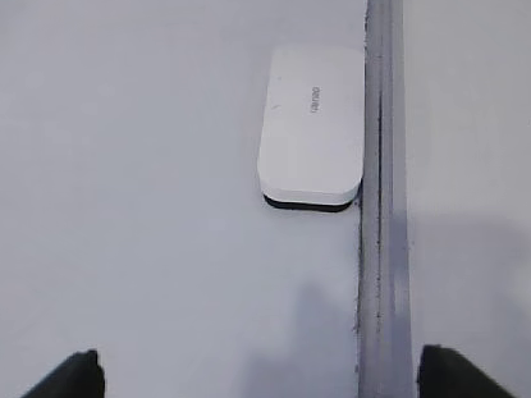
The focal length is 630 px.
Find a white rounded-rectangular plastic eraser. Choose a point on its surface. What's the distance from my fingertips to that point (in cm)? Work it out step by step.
Where the fingertips would meet: pixel (258, 388), depth ≈ 12.1 cm
White rounded-rectangular plastic eraser: pixel (310, 155), depth ≈ 37.5 cm
Ahead = object depth - fingertip depth = 37.5 - 12.1 = 25.4 cm
Right of the fingertips ≈ 2.9 cm
Down from the fingertips ≈ -8.6 cm
Distance = √(ahead² + right² + down²) = √(25.4² + 2.9² + (-8.6)²) = 27.0 cm
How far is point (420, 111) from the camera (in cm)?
43.6
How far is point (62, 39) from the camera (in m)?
0.479
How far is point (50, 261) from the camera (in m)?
0.364
